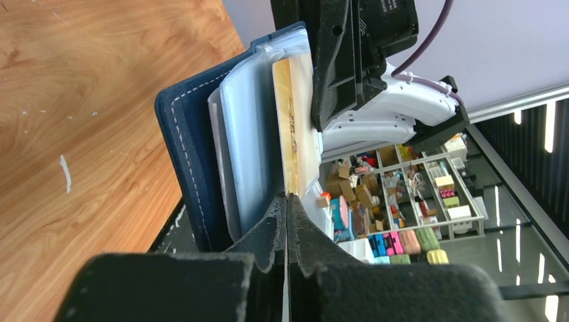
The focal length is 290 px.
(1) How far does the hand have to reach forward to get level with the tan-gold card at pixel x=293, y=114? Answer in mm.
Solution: 42 mm
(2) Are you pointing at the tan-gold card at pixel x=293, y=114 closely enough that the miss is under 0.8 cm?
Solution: Nope
